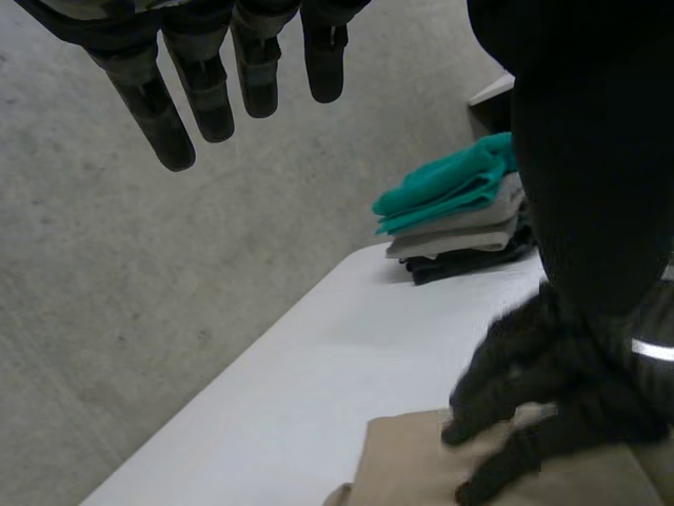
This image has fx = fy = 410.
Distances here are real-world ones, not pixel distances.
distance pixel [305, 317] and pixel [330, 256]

23.4 centimetres

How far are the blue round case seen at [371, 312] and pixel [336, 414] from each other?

I can't see the blue round case here.

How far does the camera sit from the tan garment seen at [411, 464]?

33.2 centimetres

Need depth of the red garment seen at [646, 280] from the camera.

I can't find the red garment in this picture.

